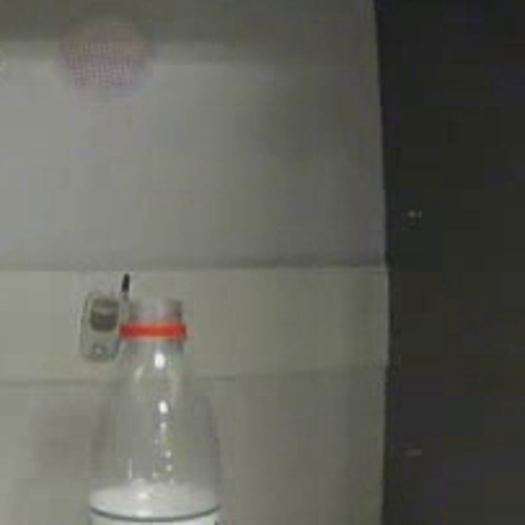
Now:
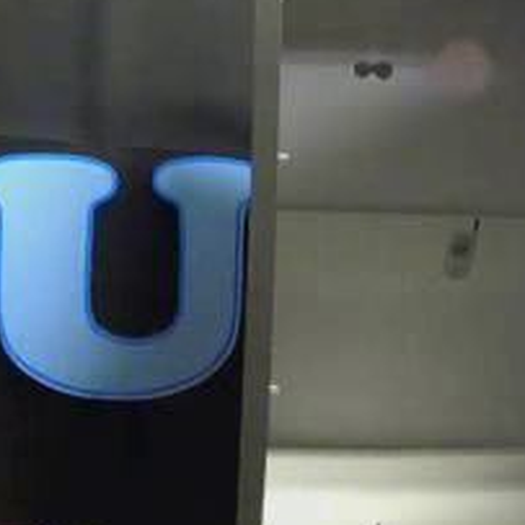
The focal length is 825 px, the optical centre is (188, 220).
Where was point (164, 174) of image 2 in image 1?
out of view
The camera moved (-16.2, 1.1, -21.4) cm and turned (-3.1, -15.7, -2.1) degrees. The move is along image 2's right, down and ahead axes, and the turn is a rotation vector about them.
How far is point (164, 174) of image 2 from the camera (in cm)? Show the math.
In image 1: out of view, so can't triangulate
Estimated depth ≈ 88.4 cm
